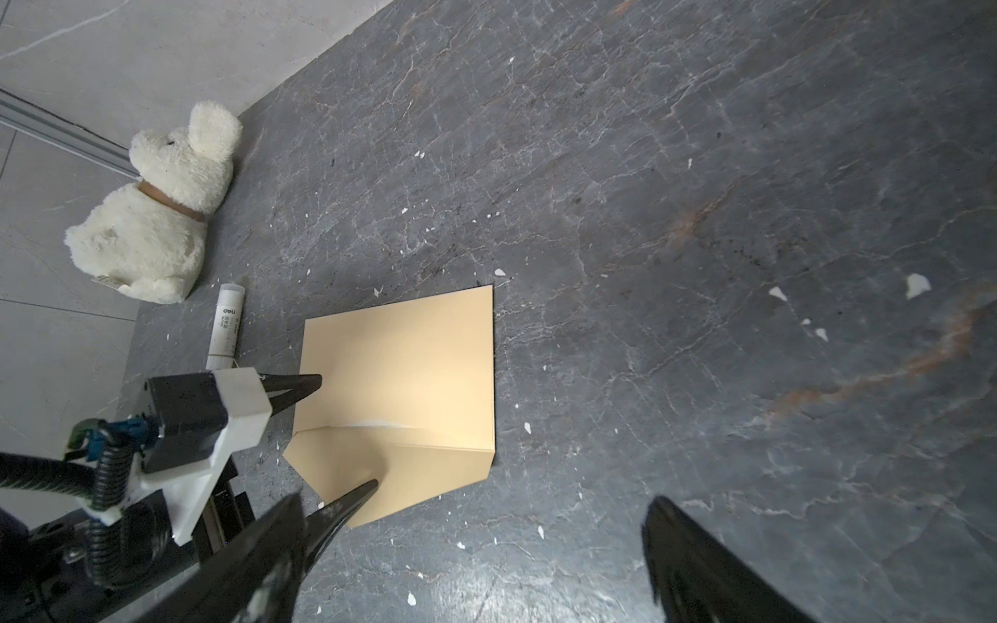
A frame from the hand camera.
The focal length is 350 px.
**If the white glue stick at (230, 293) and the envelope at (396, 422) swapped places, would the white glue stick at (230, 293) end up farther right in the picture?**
Yes

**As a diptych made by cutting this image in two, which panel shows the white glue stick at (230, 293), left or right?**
Left

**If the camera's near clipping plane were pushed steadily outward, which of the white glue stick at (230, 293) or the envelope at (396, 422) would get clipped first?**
The envelope

